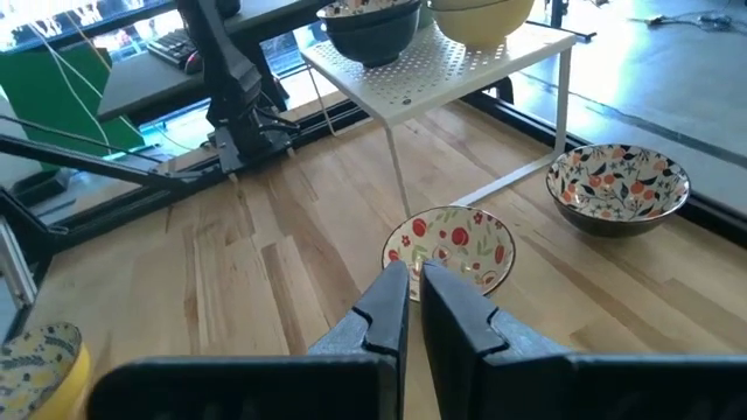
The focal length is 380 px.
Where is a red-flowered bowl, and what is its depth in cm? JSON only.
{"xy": [455, 235], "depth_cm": 39.7}
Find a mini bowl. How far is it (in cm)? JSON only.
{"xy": [619, 186], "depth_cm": 40.7}
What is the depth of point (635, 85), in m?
2.175
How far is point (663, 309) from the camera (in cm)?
31.6
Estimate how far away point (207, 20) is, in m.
0.520
